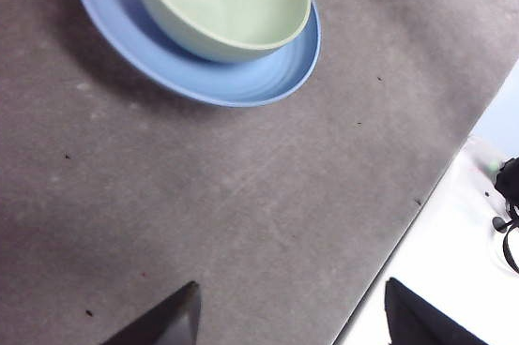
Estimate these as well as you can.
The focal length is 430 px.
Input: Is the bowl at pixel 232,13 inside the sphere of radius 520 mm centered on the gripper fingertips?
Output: yep
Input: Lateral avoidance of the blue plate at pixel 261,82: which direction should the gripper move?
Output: right
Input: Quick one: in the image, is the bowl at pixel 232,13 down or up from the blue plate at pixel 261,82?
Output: up
